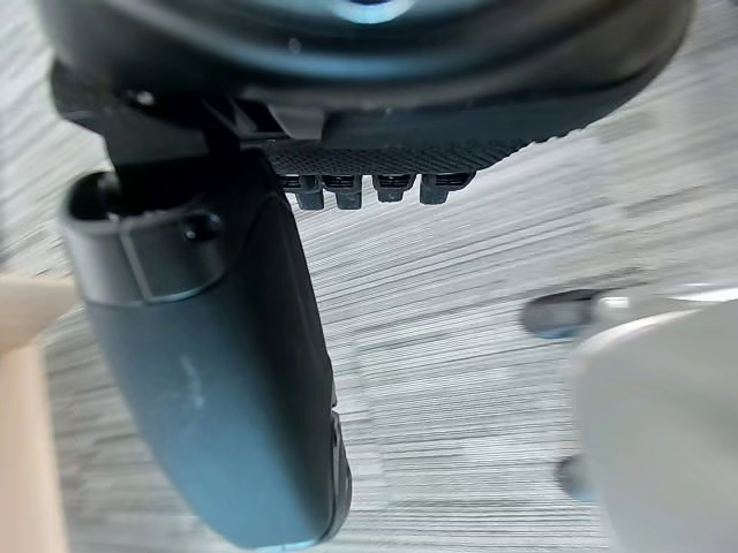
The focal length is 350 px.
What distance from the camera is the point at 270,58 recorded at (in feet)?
0.143

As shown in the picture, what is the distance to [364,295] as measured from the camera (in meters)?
0.647

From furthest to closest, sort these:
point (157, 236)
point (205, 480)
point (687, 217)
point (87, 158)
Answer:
point (87, 158) > point (687, 217) > point (205, 480) > point (157, 236)

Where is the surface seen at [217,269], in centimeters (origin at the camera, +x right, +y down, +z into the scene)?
(-2.3, -0.2, 5.1)

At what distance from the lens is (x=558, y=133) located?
0.210ft

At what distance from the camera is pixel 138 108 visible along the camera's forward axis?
4.9 cm

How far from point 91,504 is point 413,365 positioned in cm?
95.3

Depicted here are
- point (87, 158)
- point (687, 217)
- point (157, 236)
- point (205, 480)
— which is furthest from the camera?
point (87, 158)

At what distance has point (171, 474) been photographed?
0.066 meters

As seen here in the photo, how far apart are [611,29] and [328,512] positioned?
105mm

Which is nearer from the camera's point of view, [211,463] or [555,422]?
[211,463]

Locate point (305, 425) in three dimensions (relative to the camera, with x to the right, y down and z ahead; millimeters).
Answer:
(-14, 29, 70)

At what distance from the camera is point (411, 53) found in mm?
44

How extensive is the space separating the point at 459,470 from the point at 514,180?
0.479 meters

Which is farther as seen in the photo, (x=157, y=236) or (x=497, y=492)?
(x=497, y=492)

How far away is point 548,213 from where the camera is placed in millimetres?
533

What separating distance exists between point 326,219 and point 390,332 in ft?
0.818

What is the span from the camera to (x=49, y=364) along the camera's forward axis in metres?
0.979

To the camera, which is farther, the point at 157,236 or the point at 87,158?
the point at 87,158

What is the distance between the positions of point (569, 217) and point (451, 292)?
0.208 metres

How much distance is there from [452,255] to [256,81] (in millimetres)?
561

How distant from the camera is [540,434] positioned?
21.07 inches

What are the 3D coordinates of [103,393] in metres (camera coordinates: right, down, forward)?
(-0.693, 0.292, 0.892)
